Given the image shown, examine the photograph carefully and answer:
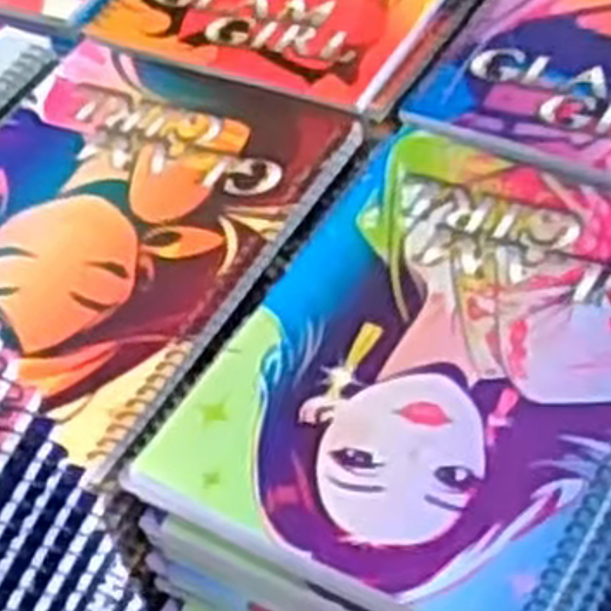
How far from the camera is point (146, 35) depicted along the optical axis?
622mm

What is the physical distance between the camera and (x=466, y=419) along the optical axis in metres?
0.463

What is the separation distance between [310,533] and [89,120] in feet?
0.790

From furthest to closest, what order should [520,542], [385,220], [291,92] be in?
[291,92]
[385,220]
[520,542]

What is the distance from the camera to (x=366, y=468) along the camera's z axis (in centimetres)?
45.3

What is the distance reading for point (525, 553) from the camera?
1.394 ft

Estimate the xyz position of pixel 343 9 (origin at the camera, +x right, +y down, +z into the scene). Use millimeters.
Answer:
(18, -139, 626)

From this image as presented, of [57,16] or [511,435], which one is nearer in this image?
[511,435]

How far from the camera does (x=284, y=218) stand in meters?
0.535

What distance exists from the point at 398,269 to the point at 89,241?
0.126 metres

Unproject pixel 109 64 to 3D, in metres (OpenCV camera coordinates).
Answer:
(-0.090, -0.111, 0.611)

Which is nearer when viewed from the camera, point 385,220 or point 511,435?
point 511,435

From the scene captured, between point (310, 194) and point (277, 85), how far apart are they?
0.073 meters

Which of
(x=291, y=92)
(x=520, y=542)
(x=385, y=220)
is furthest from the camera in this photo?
(x=291, y=92)

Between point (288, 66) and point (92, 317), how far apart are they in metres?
0.161

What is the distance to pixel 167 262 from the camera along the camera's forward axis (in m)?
0.525

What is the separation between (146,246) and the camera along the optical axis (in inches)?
20.88

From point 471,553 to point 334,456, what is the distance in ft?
0.194

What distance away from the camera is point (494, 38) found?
23.66 inches

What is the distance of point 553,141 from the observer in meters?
0.554

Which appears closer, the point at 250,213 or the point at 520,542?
the point at 520,542

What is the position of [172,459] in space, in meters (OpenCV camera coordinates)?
(-0.046, 0.053, 0.457)

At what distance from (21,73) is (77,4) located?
0.178ft
